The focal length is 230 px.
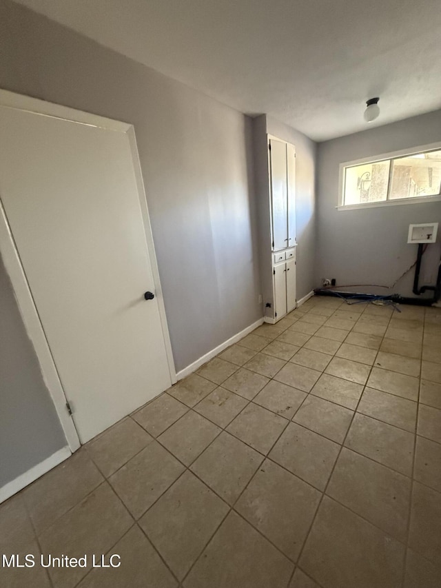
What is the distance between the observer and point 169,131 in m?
1.86

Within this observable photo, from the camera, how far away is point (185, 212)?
2055mm

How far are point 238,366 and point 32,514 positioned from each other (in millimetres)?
1696

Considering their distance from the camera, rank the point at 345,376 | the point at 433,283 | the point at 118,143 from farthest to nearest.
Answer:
the point at 433,283 > the point at 345,376 > the point at 118,143

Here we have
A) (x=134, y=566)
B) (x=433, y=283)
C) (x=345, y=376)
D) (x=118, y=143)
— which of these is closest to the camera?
(x=134, y=566)

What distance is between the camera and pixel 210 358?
2.49 m

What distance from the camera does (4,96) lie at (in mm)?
1142

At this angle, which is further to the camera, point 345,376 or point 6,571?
point 345,376

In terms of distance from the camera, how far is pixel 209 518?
113cm

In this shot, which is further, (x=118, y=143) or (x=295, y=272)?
(x=295, y=272)

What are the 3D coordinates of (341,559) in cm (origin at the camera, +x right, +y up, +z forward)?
(50, -110, 94)

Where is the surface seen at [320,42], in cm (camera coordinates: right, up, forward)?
(70, 176, 159)

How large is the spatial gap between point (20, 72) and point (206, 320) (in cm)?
209

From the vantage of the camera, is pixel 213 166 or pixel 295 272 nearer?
pixel 213 166

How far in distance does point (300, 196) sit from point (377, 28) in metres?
2.02

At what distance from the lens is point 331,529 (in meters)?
1.04

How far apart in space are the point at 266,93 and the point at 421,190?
2687 millimetres

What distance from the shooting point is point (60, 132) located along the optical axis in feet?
4.38

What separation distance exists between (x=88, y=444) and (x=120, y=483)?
444mm

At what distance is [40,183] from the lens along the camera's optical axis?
129cm

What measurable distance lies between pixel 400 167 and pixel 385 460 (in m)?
3.83

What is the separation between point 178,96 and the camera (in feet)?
6.19

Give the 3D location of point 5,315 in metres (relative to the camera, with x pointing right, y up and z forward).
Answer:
(-1.17, -0.12, 1.24)
